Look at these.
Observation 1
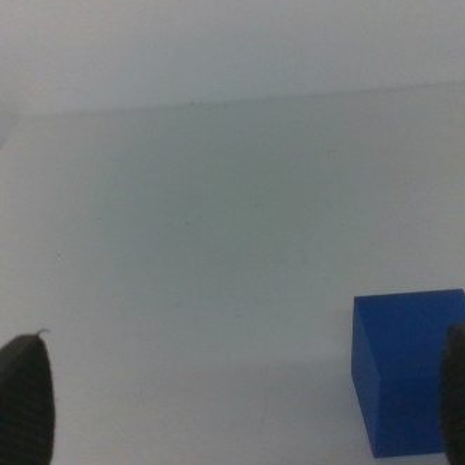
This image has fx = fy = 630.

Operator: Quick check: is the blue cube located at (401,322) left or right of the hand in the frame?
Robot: right
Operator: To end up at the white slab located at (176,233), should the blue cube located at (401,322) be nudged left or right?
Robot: left
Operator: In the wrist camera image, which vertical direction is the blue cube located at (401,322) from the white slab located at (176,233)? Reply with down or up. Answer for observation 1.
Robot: down
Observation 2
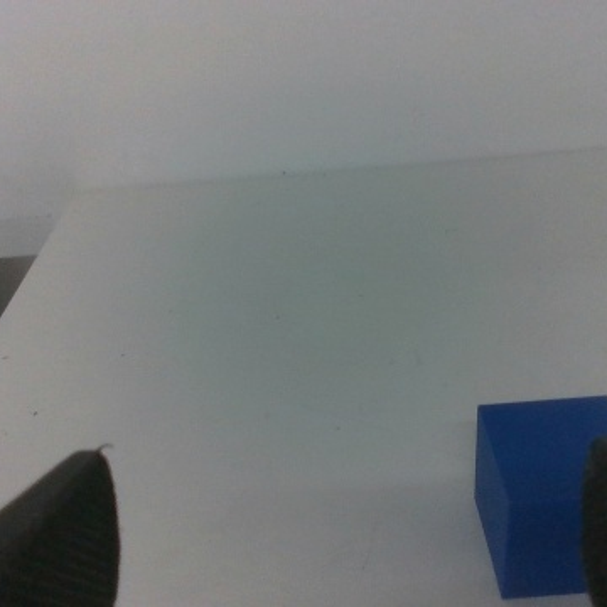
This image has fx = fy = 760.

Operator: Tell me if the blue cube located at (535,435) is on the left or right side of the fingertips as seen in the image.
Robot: right
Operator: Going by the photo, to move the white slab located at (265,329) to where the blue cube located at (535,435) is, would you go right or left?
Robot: right
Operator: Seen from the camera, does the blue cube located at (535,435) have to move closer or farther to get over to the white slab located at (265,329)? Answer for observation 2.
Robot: farther
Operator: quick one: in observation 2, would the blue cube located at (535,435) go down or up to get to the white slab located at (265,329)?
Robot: up
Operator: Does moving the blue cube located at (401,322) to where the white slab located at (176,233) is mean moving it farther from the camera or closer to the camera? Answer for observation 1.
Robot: farther
